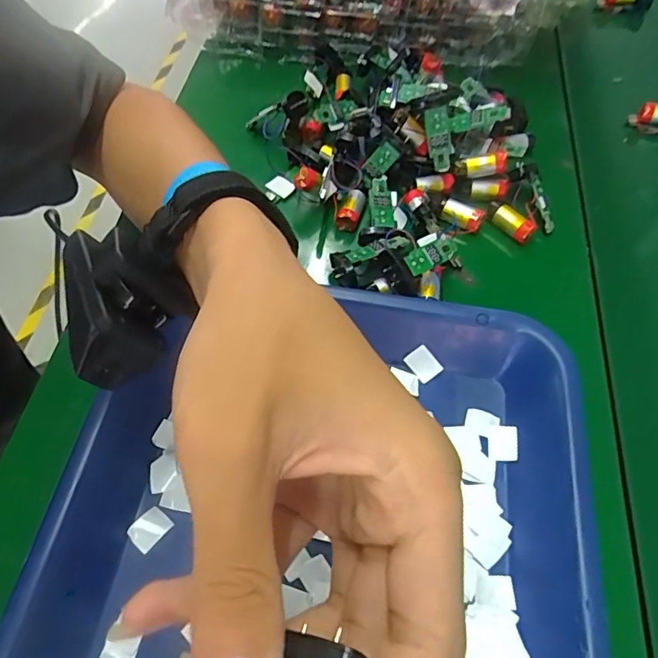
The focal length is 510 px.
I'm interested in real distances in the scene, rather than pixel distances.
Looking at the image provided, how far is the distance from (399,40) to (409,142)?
14.6cm

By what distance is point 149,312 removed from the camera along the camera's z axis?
198 millimetres

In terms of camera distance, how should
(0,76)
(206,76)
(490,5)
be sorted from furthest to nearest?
(206,76) > (490,5) > (0,76)

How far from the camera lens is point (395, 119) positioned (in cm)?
38.3

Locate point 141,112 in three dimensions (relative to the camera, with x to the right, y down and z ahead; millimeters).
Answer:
(-108, -124, 293)

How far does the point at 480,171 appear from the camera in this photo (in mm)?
381

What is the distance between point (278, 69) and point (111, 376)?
404 millimetres

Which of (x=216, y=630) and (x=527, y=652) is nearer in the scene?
(x=216, y=630)

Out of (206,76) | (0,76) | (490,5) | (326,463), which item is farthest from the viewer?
(206,76)

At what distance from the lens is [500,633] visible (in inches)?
9.30

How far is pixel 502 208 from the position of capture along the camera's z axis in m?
0.374

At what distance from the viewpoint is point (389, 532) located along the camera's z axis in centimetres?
12.5

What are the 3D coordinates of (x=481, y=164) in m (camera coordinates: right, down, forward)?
(0.110, -0.118, 0.376)

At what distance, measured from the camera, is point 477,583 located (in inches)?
9.85

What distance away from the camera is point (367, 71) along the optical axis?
445 millimetres

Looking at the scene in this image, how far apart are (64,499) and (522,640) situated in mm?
222

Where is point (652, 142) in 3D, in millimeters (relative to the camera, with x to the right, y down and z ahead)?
(288, -166, 472)

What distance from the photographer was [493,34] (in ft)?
1.488

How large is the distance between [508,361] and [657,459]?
177 millimetres

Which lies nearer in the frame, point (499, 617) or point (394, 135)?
point (499, 617)

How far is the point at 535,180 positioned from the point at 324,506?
1.042ft

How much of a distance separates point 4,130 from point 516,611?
13.27 inches

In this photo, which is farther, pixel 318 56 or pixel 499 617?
pixel 318 56
